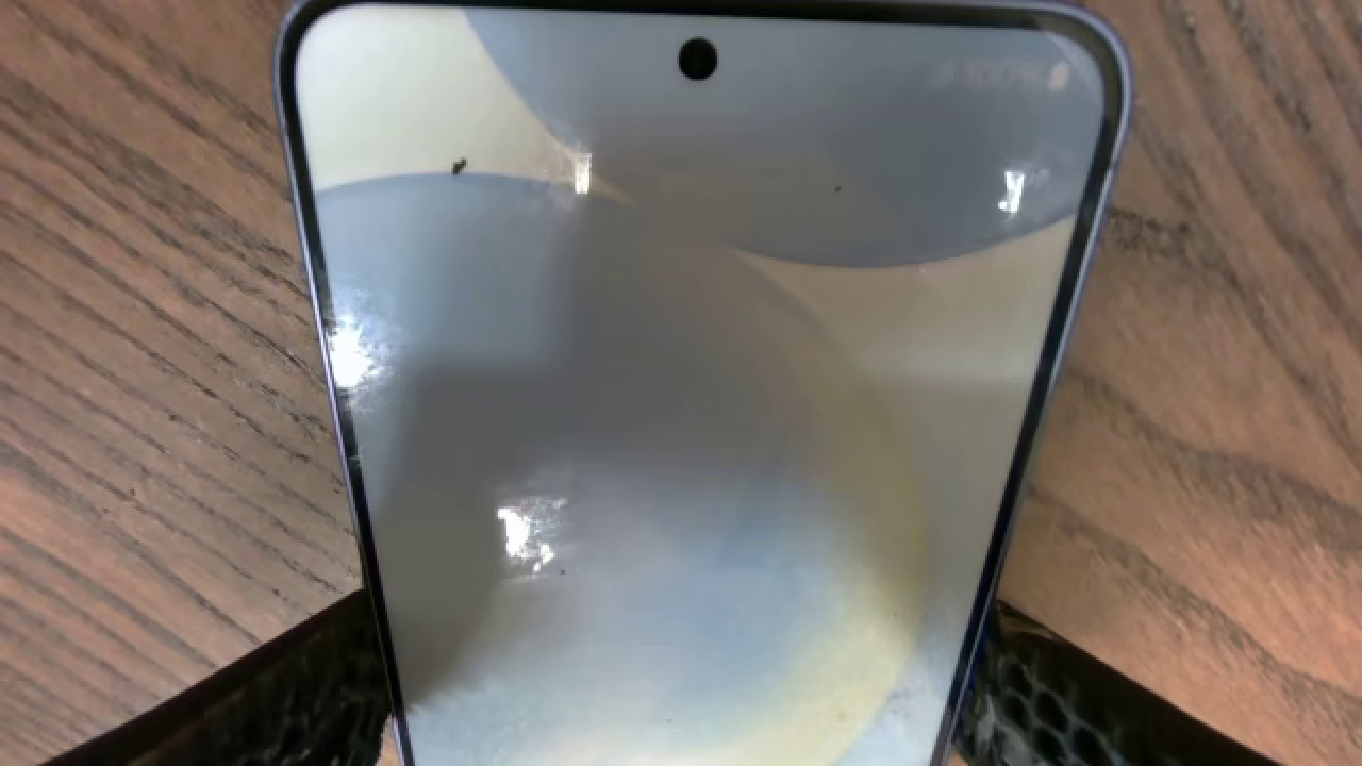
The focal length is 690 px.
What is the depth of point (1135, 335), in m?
0.08
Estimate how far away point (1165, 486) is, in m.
0.09
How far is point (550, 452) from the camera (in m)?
0.07
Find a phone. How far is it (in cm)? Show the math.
Pixel: (696, 224)
Opposite edges: (328, 381), (1052, 381)
Apparent span = 1052 - 328 = 724 px
True span: about 7.4 cm
Depth = focal length * true span / apparent span = 690 * 7.4 / 724 = 7.1 cm
